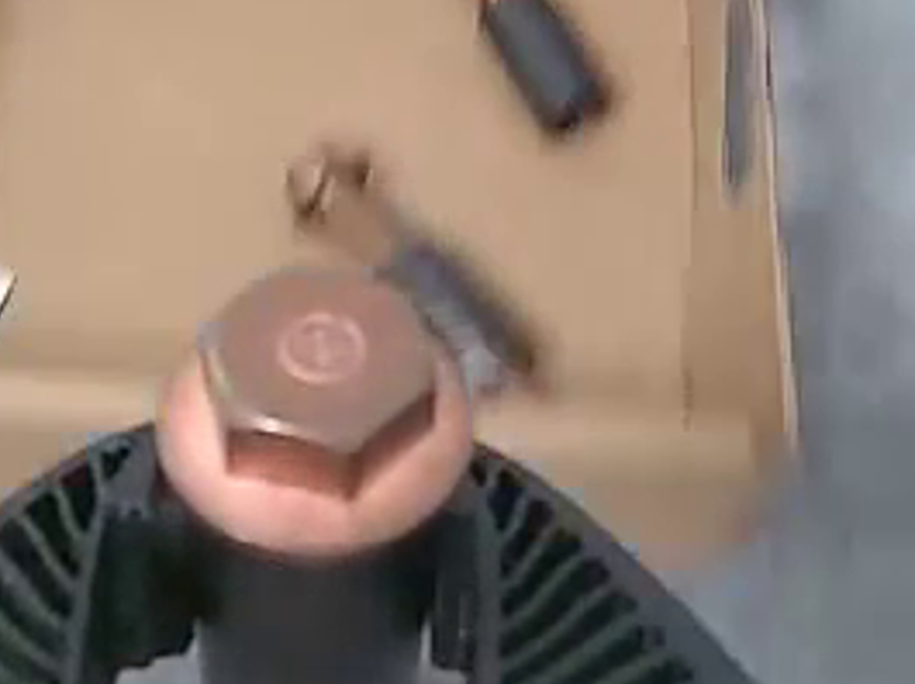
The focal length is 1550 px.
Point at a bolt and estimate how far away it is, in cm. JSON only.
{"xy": [319, 364], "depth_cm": 11.1}
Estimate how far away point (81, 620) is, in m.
0.104
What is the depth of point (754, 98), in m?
0.295
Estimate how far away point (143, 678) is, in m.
0.300
